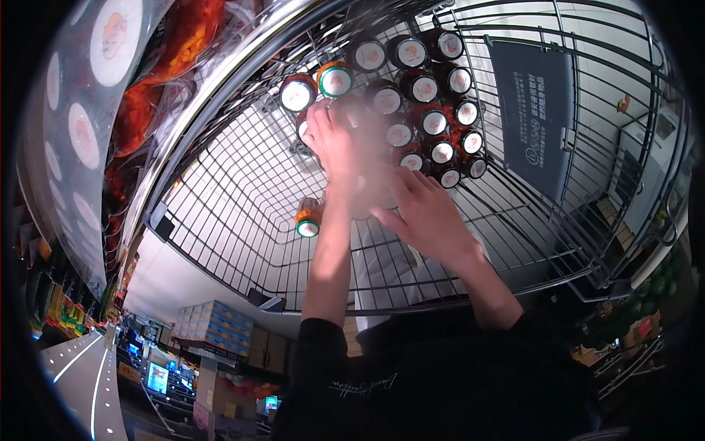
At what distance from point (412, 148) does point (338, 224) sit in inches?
9.21

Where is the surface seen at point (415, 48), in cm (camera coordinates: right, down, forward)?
(9.2, -28.0, 29.8)

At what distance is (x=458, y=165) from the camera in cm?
50.8

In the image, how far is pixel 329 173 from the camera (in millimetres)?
378

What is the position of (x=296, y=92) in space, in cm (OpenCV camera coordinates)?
(-10.8, -20.5, 33.1)

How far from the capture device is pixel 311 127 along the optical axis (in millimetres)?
357

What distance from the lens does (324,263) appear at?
342mm

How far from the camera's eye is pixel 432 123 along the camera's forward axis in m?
0.402

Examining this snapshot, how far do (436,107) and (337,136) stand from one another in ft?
0.694

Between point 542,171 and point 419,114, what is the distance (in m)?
0.259

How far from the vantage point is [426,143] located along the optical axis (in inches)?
18.53

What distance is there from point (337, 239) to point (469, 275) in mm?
206

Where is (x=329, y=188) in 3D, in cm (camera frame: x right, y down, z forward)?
(-5.3, -4.4, 38.1)

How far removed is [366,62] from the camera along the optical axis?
30.7 centimetres

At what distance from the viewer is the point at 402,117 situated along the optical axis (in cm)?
41.9

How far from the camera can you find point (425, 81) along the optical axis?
0.341 metres

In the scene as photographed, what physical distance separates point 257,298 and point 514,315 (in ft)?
1.665
